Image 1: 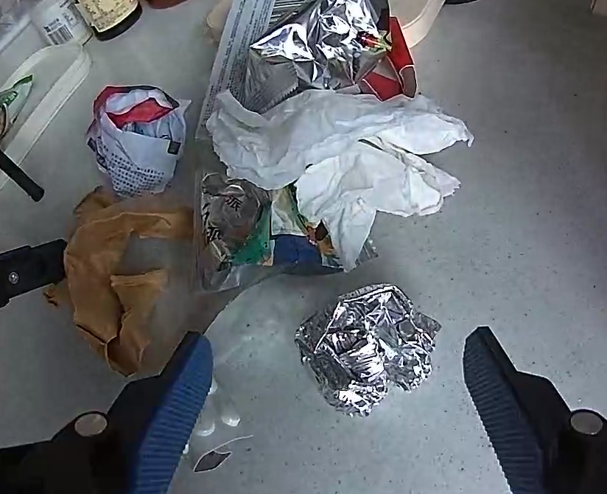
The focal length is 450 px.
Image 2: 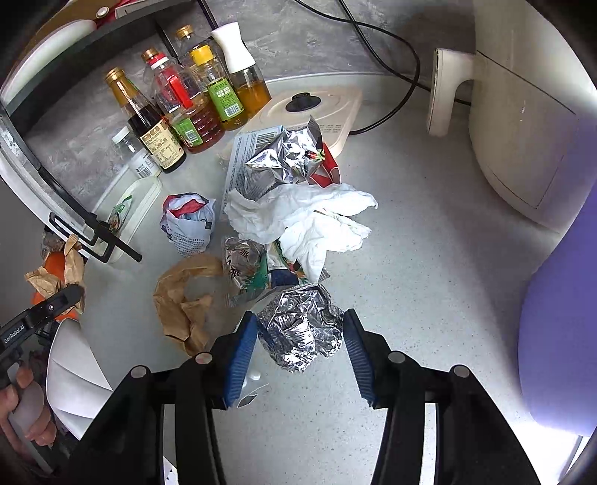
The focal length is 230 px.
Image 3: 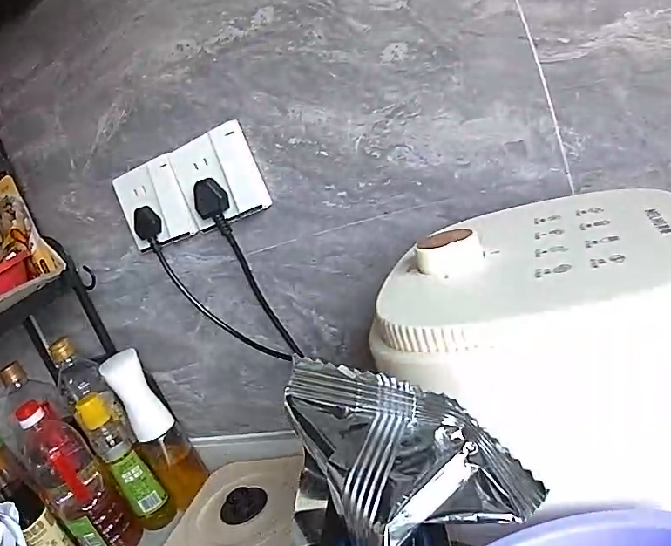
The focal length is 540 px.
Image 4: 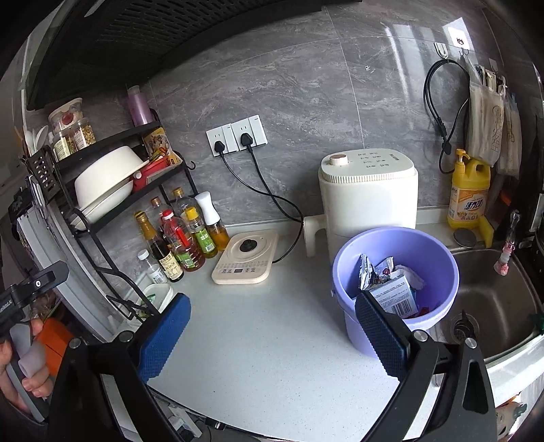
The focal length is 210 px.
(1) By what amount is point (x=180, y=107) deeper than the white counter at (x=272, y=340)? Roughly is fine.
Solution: 139 mm
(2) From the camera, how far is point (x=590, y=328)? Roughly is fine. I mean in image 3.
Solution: 192 mm
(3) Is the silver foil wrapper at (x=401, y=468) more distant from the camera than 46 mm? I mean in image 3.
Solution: yes
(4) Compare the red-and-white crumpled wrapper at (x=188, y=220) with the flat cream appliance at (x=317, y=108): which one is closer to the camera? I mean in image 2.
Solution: the red-and-white crumpled wrapper
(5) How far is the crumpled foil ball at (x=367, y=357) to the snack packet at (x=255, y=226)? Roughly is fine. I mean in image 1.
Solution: 63 mm
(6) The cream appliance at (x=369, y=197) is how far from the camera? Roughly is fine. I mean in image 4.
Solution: 324 mm
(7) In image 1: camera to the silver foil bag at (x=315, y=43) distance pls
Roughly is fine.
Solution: 186 mm
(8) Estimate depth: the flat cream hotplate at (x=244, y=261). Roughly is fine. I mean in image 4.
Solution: 592 mm
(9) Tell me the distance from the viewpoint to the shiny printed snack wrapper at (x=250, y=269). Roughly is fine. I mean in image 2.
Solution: 149 mm
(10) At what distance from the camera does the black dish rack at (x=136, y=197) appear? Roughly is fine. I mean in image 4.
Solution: 439 mm
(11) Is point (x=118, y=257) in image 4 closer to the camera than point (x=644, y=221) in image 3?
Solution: no
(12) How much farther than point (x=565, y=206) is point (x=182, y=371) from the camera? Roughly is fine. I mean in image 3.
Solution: 294 mm
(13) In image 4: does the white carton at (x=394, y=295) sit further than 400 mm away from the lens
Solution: no
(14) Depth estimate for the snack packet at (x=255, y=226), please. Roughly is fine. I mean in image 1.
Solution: 170 mm
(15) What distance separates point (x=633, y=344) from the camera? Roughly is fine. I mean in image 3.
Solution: 188 mm
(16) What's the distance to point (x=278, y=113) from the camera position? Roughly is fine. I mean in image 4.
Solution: 492 mm
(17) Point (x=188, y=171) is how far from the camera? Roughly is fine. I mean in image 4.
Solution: 636 mm
